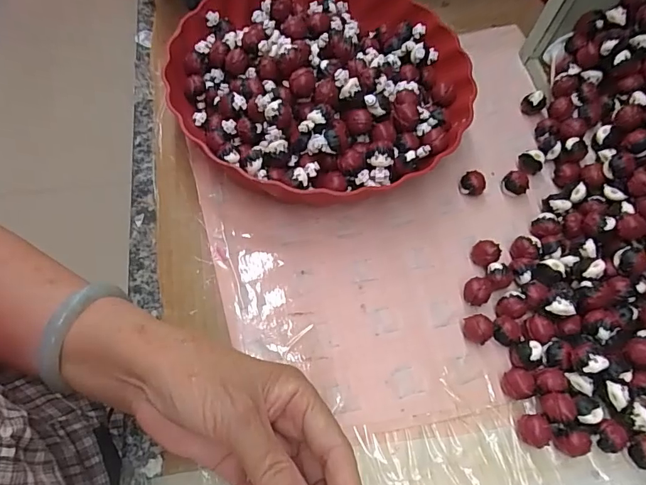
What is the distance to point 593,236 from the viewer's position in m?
0.357

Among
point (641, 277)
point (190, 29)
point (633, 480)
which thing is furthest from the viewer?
point (190, 29)

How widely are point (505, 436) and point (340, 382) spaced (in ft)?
0.362

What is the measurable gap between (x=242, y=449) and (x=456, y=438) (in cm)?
15.6

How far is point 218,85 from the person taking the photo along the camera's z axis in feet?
1.284

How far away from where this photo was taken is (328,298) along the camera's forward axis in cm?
33.0

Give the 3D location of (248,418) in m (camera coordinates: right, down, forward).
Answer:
(-0.034, 0.081, 0.202)

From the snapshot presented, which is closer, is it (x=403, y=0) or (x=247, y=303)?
(x=247, y=303)

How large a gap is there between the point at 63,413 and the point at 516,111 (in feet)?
1.544

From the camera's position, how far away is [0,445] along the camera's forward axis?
0.635ft

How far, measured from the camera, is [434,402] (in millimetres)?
302

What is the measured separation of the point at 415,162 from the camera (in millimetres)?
352

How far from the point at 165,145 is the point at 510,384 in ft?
1.077

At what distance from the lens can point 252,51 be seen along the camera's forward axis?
0.380 m

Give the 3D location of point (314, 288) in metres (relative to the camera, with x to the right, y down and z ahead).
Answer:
(-0.007, 0.034, 0.334)

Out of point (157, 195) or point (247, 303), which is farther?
point (157, 195)

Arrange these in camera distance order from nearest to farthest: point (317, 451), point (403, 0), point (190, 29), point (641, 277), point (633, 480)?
point (317, 451) < point (633, 480) < point (641, 277) < point (190, 29) < point (403, 0)

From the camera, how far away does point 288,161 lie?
352 millimetres

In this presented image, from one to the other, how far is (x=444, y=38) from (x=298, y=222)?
217mm

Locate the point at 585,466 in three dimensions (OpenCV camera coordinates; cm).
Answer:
(16.6, 14.3, 29.3)

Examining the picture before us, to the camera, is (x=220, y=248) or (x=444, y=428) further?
(x=220, y=248)

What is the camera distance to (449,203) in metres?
0.389

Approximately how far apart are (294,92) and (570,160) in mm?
236
